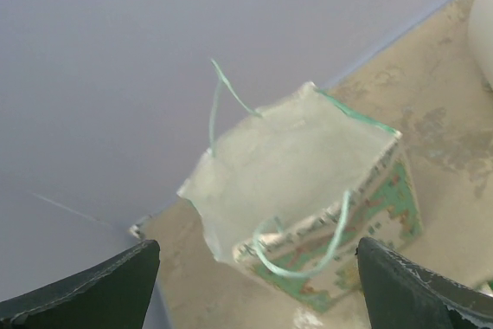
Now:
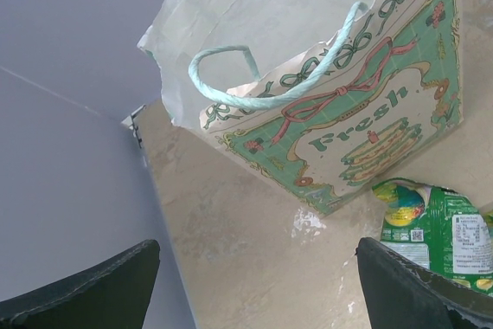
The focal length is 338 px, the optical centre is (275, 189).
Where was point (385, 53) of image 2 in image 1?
[364, 207]
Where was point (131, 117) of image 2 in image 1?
[137, 226]
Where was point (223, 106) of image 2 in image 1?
[253, 247]
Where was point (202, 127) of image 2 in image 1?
[235, 260]
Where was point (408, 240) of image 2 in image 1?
out of view
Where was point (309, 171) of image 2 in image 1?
[310, 283]
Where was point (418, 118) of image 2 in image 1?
[389, 237]
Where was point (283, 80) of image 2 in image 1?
[299, 232]
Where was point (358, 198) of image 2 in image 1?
[347, 297]
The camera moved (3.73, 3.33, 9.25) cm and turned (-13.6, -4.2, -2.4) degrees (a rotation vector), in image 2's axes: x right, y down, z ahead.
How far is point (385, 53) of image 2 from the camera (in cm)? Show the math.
Same point in image 1: (364, 207)
Lens distortion: small
With the camera's turn undone = (364, 207) rotated by (13.6, 4.2, 2.4) degrees = (394, 130)
Parallax in y = 130 - 53 = 77 px
Pixels from centre = 130 - 189 = -59 px
Depth = (focal length * move down - pixels from centre * move ahead) / parallax = (338 * 3.33 - (-59) * 9.25) / 77 = (1125.54 - (-545.75)) / 77 = 1671.29 / 77 = 21.7 cm
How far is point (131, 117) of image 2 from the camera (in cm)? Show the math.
Same point in image 1: (137, 226)
Lens distortion: small
With the camera's turn undone = (137, 226) rotated by (13.6, 4.2, 2.4) degrees = (165, 140)
Parallax in x = 165 - 131 = 34 px
Pixels from centre = 165 - 275 = -110 px
Depth = (focal length * move right - pixels from centre * move ahead) / parallax = (338 * 3.73 - (-110) * 9.25) / 34 = (1260.74 - (-1017.5)) / 34 = 2278.24 / 34 = 67.0 cm
